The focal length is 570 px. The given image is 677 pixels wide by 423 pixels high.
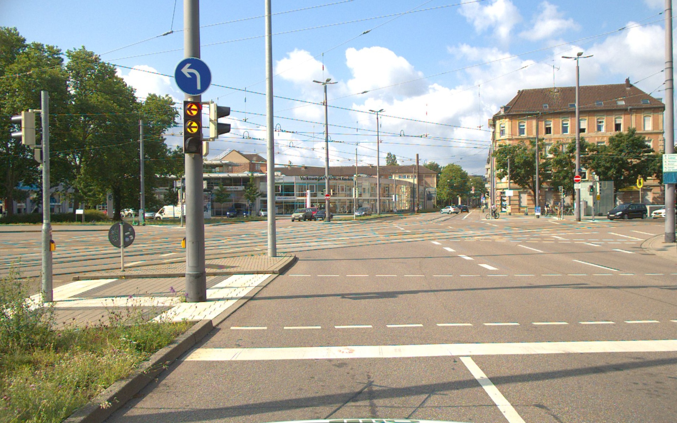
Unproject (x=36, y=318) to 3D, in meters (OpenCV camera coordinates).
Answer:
(-3.22, 1.10, 5.95)

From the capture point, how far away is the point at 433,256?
18868 millimetres

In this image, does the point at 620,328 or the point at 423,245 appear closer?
the point at 620,328

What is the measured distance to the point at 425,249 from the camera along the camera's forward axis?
21573 mm

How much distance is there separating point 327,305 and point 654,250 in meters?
17.0

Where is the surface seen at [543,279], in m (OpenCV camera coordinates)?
(4.61, 1.57, 13.13)

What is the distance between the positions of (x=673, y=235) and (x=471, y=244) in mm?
9424

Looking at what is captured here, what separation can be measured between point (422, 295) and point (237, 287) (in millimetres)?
3580

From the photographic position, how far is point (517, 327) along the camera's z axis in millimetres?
7550

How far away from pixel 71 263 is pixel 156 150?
6108 cm

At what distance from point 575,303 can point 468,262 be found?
24.2ft

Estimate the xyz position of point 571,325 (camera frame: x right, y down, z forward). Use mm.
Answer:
(3092, 1517, 7738)

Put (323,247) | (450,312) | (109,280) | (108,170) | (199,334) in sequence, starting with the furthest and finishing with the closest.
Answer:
1. (108,170)
2. (323,247)
3. (109,280)
4. (450,312)
5. (199,334)

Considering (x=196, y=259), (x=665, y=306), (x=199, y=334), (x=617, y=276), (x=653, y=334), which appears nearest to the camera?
(x=199, y=334)

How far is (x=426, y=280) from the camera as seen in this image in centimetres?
1282

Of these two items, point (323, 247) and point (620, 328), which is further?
point (323, 247)

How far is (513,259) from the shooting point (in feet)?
58.9

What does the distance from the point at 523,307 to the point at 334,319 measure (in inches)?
127

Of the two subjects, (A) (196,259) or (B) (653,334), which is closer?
(B) (653,334)

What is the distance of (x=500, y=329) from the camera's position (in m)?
7.48

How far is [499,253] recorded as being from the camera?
65.2 feet

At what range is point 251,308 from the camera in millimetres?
8916

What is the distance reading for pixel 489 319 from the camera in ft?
26.6
